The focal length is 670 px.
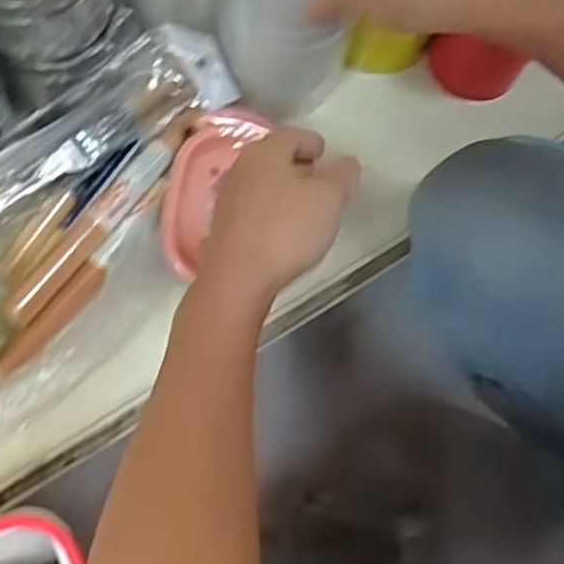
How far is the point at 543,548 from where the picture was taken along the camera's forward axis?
66.2 centimetres

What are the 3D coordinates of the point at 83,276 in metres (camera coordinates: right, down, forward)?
(-0.166, -0.004, 0.543)

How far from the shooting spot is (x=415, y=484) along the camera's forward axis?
0.691 m

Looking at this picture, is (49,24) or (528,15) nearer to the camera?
(528,15)

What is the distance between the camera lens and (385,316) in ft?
2.370

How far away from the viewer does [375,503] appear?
0.635m

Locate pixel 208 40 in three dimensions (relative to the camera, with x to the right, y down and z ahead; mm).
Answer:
(-63, -203, 563)

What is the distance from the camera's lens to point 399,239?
0.607m

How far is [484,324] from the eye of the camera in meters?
0.505

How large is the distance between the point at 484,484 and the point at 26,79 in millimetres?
576

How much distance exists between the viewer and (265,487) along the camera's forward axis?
0.675 meters

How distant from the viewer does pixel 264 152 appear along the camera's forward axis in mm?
349

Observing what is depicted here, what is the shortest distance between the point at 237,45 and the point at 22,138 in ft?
0.646

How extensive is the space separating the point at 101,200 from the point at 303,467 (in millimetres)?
340

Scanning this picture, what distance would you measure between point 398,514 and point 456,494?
8.1cm

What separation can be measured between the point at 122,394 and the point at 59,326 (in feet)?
0.252

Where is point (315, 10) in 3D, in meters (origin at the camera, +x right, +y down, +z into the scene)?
(0.023, -0.201, 0.506)

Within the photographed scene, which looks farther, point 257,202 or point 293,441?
point 293,441

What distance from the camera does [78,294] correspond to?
21.22 inches

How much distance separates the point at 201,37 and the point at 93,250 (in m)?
0.200

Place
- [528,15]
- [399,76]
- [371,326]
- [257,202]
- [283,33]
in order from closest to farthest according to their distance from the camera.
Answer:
[257,202], [528,15], [283,33], [399,76], [371,326]

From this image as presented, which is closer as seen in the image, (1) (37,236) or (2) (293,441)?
(1) (37,236)

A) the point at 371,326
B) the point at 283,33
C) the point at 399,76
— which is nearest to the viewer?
the point at 283,33
